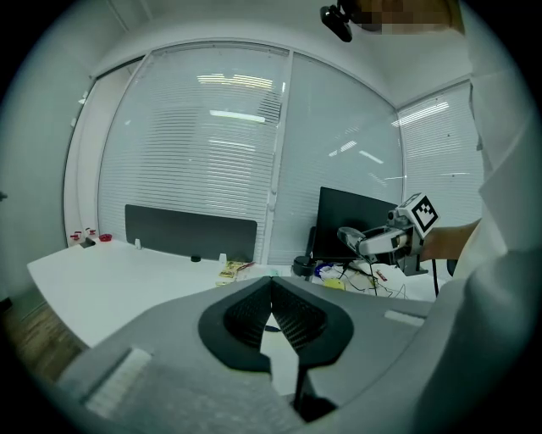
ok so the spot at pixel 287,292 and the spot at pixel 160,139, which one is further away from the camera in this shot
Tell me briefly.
It would be the spot at pixel 160,139.

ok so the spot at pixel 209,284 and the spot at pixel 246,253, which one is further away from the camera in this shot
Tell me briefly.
It would be the spot at pixel 246,253.

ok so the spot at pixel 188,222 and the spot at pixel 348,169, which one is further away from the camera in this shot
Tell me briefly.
It would be the spot at pixel 348,169.

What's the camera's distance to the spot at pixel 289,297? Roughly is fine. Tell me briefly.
I'd say 3 in.

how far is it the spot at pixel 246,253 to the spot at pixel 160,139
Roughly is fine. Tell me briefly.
Roughly 33 in.

